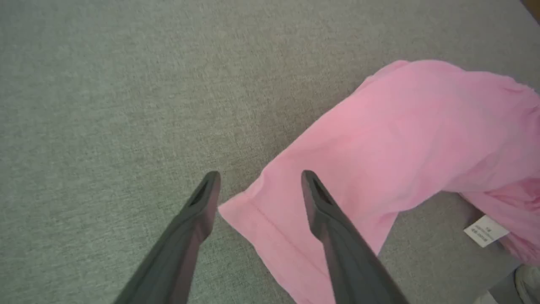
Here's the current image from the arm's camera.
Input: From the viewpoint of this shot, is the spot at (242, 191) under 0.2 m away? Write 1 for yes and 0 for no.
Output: 1
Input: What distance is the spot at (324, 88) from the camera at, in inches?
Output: 7.3 in
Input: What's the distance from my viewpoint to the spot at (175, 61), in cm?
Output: 16.8 cm
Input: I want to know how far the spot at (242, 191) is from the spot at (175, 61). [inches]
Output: 4.7 in
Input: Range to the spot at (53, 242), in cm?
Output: 12.6 cm
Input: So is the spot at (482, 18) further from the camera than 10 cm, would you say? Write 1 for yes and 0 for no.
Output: 1
